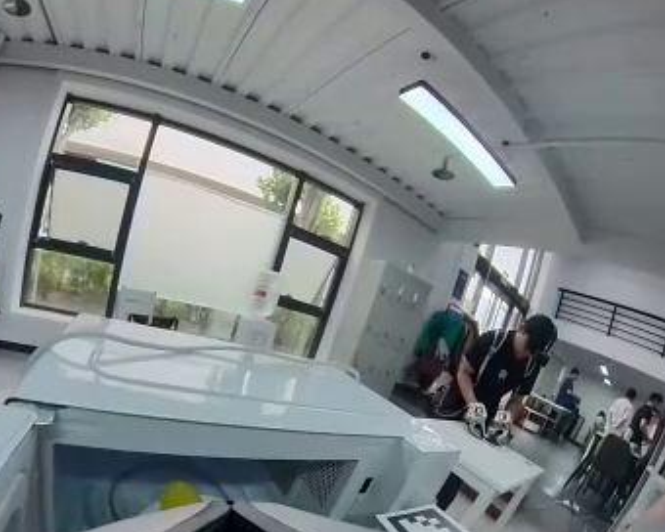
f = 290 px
Question: Looking at this photo, what's the depth of the point at column 446, row 229? In m, please. Round it. Format: JSON
Answer: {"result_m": 4.5}

Question: Tell me how far into the scene the point at column 14, row 132 sits, measured from the camera. In m, please. Round it. Format: JSON
Answer: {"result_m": 1.7}

Question: Is the point at column 26, row 431 or is the point at column 73, row 489 the farther one from the camera? Format: JSON
Answer: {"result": "point at column 73, row 489"}

Question: Which one's further back, the point at column 102, row 223 or the point at column 423, row 401? Format: JSON
Answer: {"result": "point at column 423, row 401"}

